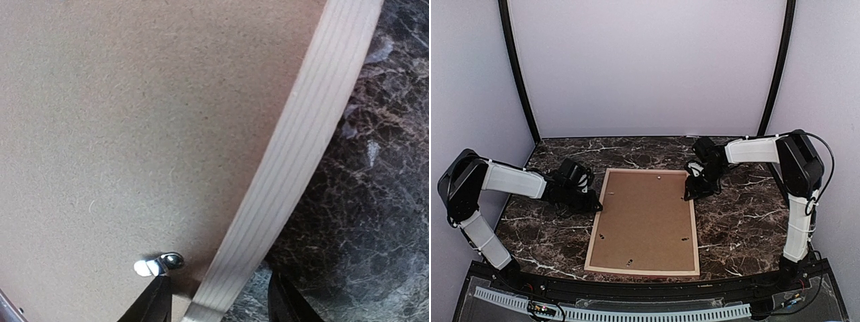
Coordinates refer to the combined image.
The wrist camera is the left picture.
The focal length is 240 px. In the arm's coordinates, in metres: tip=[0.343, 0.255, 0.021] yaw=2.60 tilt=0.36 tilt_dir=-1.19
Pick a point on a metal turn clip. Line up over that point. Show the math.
Metal turn clip: pixel (159, 264)
Going straight down, the gripper lands at: (220, 286)
Error right in the picture ~ -0.029 m
Error up in the picture ~ 0.005 m
Picture right, in the arm's axes = (cos(yaw), sin(yaw)) = (cos(2.60), sin(2.60)) = (-0.857, 0.516)
Picture up, in the arm's axes = (-sin(yaw), cos(yaw)) = (-0.516, -0.857)
Move = error right * picture right + error up * picture up = -0.029 * (-0.857, 0.516) + 0.005 * (-0.516, -0.857) = (0.022, -0.019) m
Target = tip + move = (0.343, 0.255) + (0.022, -0.019) = (0.365, 0.236) m
Distance to move = sqrt(0.022**2 + (-0.019)**2) = 0.029 m
Lined up to begin with (within 0.02 m)? 0.029 >= 0.02, so no
